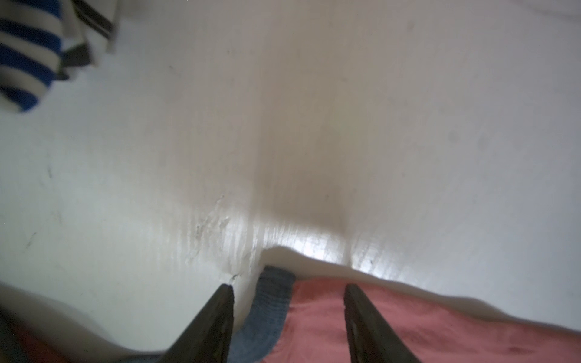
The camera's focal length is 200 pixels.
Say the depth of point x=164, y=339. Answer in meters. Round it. I'd say 0.13 m.
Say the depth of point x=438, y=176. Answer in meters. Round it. I'd say 0.08 m.
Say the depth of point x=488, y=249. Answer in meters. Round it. I'd say 0.09 m.
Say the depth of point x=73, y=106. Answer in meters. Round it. I'd say 0.08 m.
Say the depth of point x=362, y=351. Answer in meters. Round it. I'd say 0.08 m.
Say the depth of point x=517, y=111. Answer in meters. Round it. I'd say 0.07 m.
